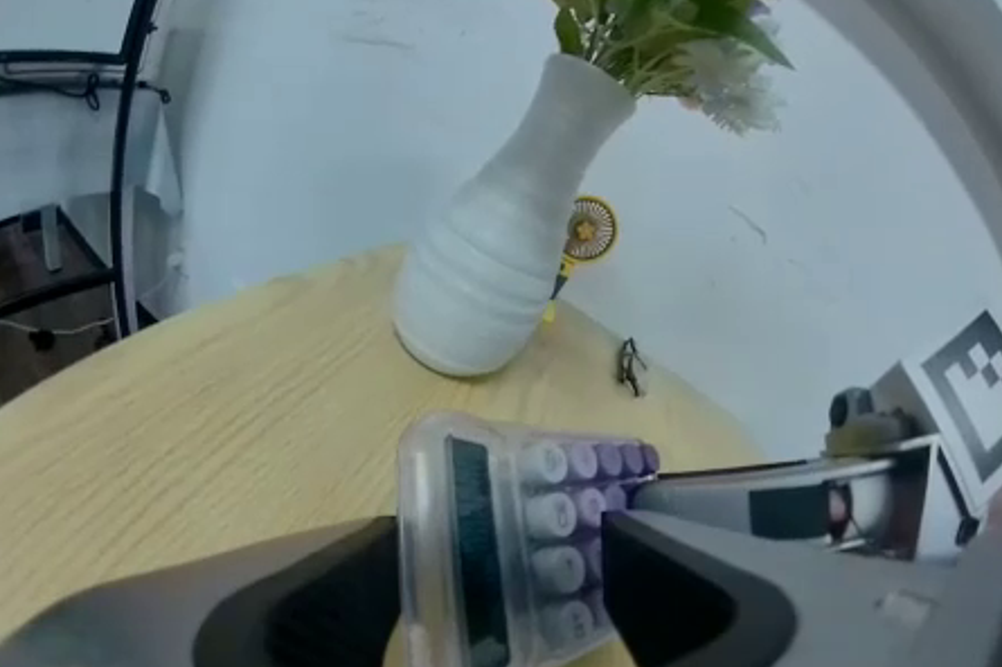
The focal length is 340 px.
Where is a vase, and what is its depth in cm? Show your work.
Location: (476, 282)
Edges: (458, 189), (564, 243)
Size in pixels = sqrt((564 - 458)^2 + (243 - 189)^2) = 119 px
Actual size: about 6.8 cm
Depth = focal length * actual size / size in pixels = 340 * 6.8 / 119 = 19.4 cm
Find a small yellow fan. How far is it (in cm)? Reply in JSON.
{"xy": [591, 237], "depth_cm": 35.5}
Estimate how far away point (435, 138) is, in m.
0.451
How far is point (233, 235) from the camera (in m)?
0.621
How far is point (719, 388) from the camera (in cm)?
47.5
